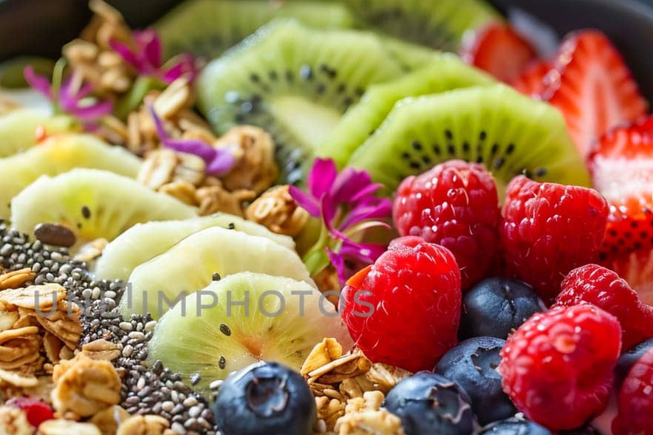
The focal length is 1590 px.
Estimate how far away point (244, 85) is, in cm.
33.5
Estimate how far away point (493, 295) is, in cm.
27.6
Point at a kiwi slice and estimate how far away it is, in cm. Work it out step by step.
Position in the image: (473, 138)
Endpoints: (368, 138), (569, 138)
Size in pixels = 569 - 368 = 201 px
Physical size: about 3.9 cm
Depth = focal length * physical size / size in pixels = 1590 * 3.9 / 201 = 30.9 cm
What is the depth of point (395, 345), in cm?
27.2
